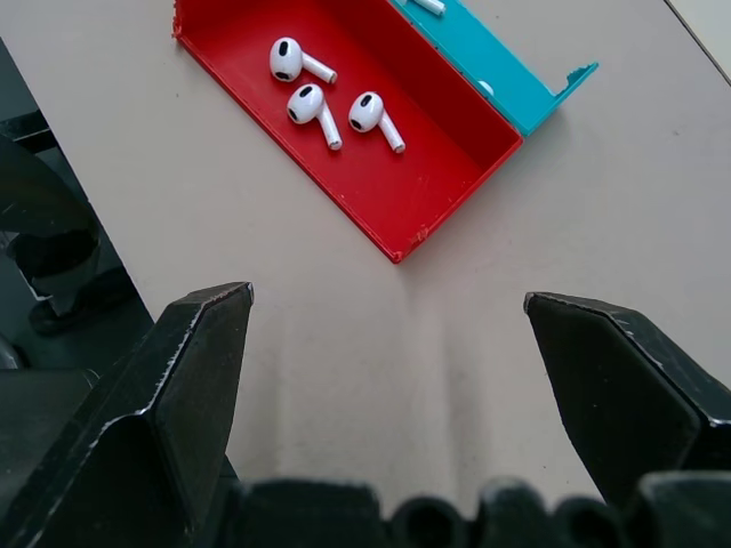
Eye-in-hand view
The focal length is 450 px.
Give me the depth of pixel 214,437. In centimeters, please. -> approximately 7.5 cm
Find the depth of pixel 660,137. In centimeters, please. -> approximately 26.4 cm
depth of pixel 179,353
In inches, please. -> approximately 2.5 in
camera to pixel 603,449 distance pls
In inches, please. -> approximately 3.0 in
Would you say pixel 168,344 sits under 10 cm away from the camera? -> yes
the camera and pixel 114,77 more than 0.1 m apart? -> yes
